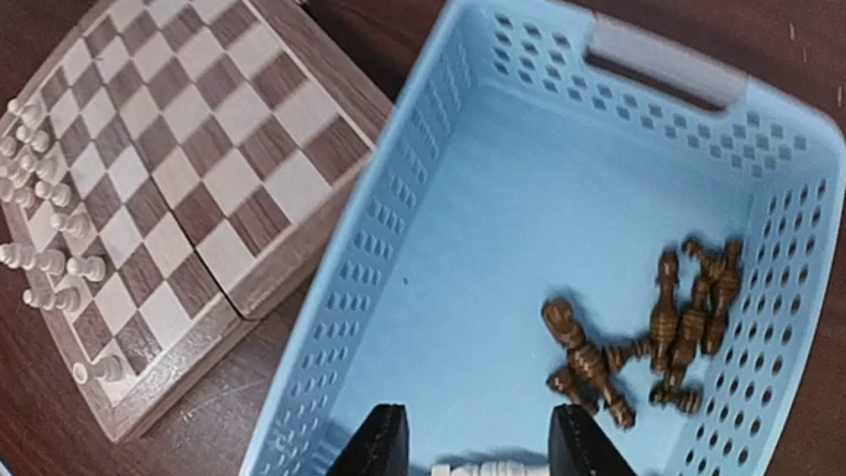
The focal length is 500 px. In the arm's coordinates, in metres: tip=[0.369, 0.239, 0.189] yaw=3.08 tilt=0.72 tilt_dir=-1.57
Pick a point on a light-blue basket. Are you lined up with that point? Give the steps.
Light-blue basket: at (532, 175)
Going straight down, the gripper lands at: (495, 360)
Gap right in the picture ≈ 0.024 m
Gap up in the picture ≈ 0.103 m
Picture right, in the arm's axes = (cos(yaw), sin(yaw)) = (cos(3.08), sin(3.08)) = (-0.998, 0.062)
Picture up, in the arm's axes = (-sin(yaw), cos(yaw)) = (-0.062, -0.998)
Move = gap right · picture right + gap up · picture up = 0.024 · (-0.998, 0.062) + 0.103 · (-0.062, -0.998) = (-0.030, -0.101) m
Goal = tip + move = (0.369, 0.239) + (-0.030, -0.101) = (0.339, 0.138) m
Distance to move = √((-0.030)² + (-0.101)²) = 0.105 m
Lined up (within 0.02 m)? 0.105 ≥ 0.02, so no
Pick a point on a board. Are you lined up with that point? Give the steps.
Board: at (214, 128)
Going straight down, the gripper lands at: (495, 360)
Gap right in the picture ≈ -0.165 m
Gap up in the picture ≈ 0.131 m
Picture right, in the arm's axes = (cos(yaw), sin(yaw)) = (cos(3.08), sin(3.08)) = (-0.998, 0.062)
Picture up, in the arm's axes = (-sin(yaw), cos(yaw)) = (-0.062, -0.998)
Move = gap right · picture right + gap up · picture up = -0.165 · (-0.998, 0.062) + 0.131 · (-0.062, -0.998) = (0.157, -0.141) m
Goal = tip + move = (0.369, 0.239) + (0.157, -0.141) = (0.526, 0.098) m
Distance to move = √(0.157² + (-0.141)²) = 0.211 m
Lined up (within 0.02 m)? 0.211 ≥ 0.02, so no
